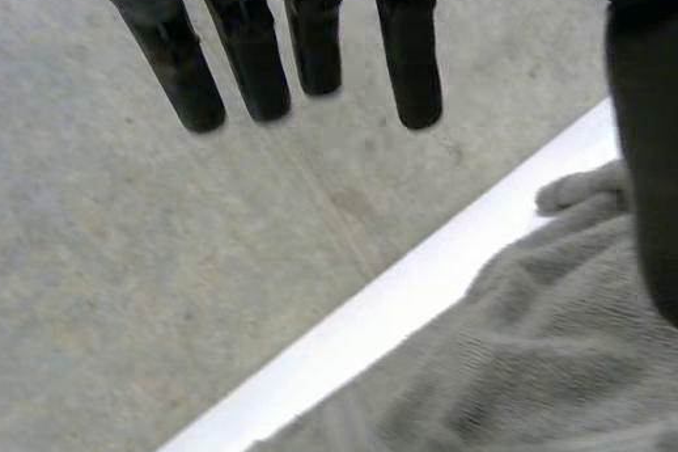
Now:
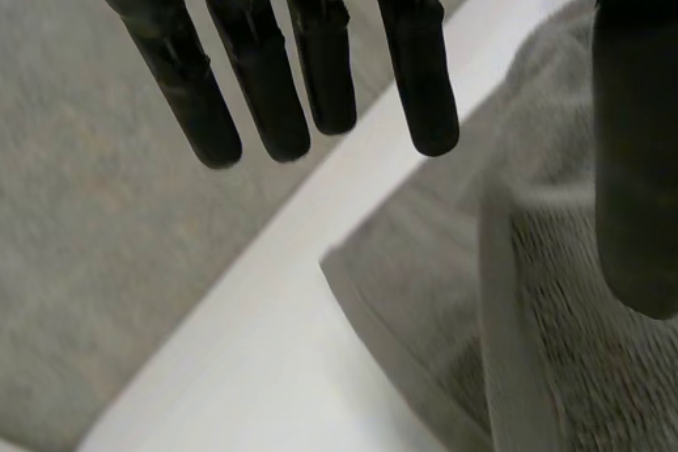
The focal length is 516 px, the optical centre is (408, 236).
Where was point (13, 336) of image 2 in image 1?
out of view
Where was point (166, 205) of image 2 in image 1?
[130, 357]
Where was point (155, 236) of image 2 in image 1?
[108, 388]
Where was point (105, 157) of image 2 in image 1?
[84, 301]
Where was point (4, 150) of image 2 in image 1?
out of view
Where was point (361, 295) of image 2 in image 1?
out of view
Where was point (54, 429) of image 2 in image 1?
out of view
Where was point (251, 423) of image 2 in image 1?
out of view
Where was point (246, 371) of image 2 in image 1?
out of view
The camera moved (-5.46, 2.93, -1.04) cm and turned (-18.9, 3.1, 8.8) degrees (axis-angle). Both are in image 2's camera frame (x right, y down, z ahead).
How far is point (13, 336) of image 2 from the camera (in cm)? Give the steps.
In image 1: out of view, so can't triangulate
Depth by eye ≈ 51.8 cm
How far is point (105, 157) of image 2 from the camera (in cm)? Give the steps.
In image 1: (84, 301)
Lens distortion: small
Corrected for the turn = (84, 301) rotated by (18.9, -3.1, -8.8) degrees = (46, 182)
Parallax in x = 46 - 105 = -59 px
Pixels from centre = 46 - 408 = -362 px
Depth = (focal length × move right - pixels from centre × move ahead) / parallax = (516 × (-5.46) - (-362) × (-1.04)) / (-59) = (-2817.36 - 376.48) / (-59) = -3193.84 / (-59) = 54.1 cm
